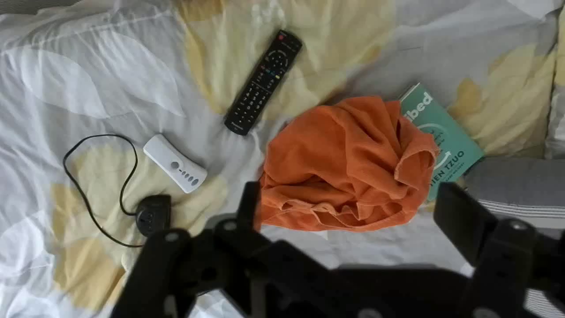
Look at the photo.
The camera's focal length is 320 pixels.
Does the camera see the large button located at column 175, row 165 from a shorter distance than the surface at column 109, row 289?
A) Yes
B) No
A

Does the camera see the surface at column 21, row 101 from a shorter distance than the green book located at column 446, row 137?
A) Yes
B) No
A

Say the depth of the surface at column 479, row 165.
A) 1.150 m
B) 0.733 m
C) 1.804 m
B

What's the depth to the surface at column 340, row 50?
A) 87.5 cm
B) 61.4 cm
B

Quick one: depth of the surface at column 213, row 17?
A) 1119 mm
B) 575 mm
B

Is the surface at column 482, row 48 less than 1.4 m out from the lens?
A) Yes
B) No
A

